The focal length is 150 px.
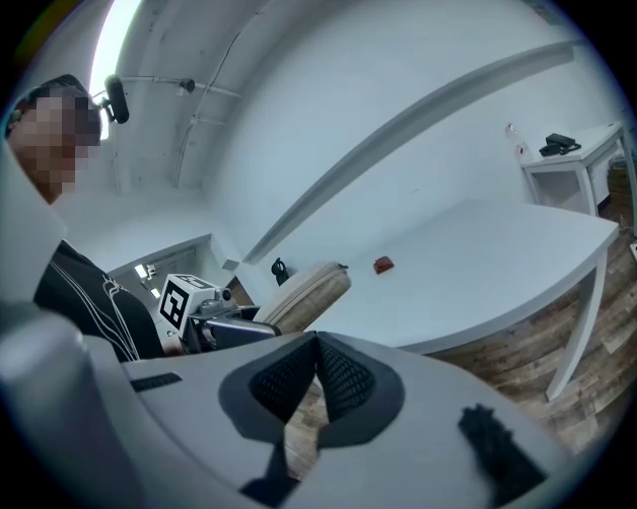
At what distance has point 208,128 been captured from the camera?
134.1 cm

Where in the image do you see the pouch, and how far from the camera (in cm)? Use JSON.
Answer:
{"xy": [307, 290], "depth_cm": 17.4}

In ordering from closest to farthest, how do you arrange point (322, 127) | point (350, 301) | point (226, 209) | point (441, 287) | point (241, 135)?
point (441, 287), point (350, 301), point (322, 127), point (241, 135), point (226, 209)

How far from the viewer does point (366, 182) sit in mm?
1100

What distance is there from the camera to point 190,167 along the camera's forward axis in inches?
65.75

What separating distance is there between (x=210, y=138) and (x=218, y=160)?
1.097 ft

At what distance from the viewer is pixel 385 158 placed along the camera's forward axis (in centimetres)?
97.6

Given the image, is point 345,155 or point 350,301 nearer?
point 350,301

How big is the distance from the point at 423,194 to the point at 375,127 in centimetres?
57.0

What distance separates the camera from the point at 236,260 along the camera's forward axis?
6.854ft

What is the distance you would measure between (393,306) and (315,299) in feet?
1.055

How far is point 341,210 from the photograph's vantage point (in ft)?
4.171

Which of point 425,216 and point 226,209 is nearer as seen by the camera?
point 425,216

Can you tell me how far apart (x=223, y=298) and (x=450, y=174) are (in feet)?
4.466

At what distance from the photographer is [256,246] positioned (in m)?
1.837

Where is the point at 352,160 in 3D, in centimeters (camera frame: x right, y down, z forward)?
(26.5, -73.1, 107.2)

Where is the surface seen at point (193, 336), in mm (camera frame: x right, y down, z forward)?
(-163, 107, 153)

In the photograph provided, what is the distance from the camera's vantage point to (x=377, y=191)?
3.559 ft
